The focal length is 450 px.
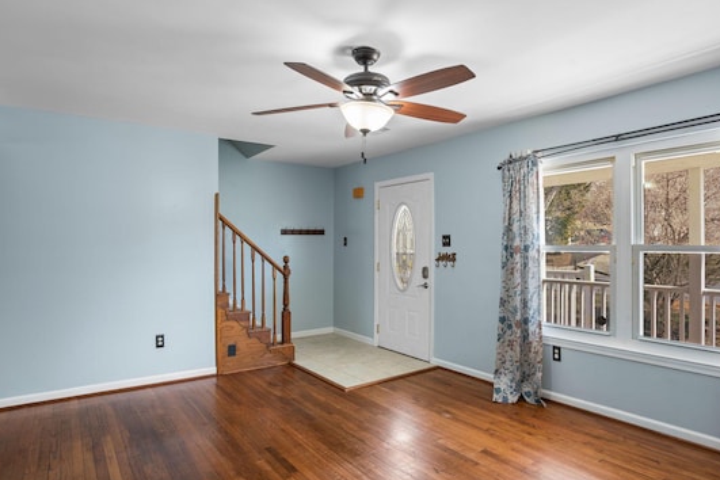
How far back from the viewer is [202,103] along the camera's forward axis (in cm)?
363

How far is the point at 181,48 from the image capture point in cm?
261

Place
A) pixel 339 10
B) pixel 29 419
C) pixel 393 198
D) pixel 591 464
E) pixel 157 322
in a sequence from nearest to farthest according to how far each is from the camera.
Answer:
1. pixel 339 10
2. pixel 591 464
3. pixel 29 419
4. pixel 157 322
5. pixel 393 198

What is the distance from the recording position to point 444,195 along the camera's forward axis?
4.85m

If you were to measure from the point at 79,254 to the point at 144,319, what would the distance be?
812 mm

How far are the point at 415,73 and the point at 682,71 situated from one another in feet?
5.71

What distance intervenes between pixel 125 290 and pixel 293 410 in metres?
1.95

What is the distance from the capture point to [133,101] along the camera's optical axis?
141 inches

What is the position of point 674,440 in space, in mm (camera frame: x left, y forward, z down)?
(-2150, 3016, 1366)

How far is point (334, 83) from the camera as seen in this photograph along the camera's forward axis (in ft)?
7.63

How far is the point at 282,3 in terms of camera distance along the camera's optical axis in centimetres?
211

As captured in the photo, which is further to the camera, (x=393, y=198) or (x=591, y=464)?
(x=393, y=198)

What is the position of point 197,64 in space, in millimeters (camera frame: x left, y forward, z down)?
(1020, 2845, -1103)

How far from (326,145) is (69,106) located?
2444 millimetres

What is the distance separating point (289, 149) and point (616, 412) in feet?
13.8

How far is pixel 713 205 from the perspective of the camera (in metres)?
3.06

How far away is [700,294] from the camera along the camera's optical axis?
10.6ft

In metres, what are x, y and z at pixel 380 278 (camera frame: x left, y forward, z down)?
(-0.27, 5.81, 0.50)

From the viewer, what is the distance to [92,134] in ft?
13.4

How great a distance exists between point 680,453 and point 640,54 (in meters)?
2.51

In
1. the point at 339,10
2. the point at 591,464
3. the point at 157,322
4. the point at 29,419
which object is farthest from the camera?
the point at 157,322

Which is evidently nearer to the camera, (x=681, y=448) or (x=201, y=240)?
(x=681, y=448)

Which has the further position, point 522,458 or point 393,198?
point 393,198
